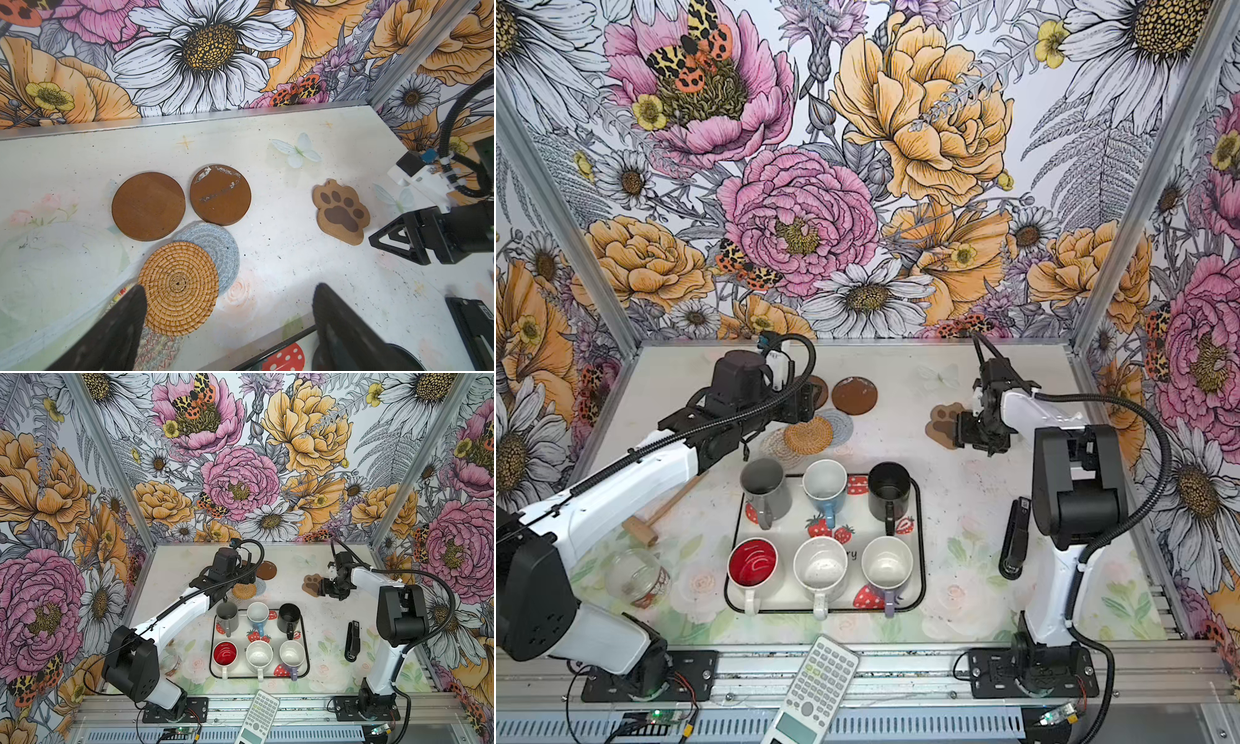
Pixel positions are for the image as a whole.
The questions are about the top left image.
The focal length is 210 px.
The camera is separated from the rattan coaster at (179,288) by 27.6 centimetres.
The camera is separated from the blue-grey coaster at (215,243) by 32.5 centimetres.
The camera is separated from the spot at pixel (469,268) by 44.8 centimetres.
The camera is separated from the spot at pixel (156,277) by 27.4 centimetres.
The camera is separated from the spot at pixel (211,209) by 34.7 centimetres.
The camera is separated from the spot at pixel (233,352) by 27.3 centimetres.
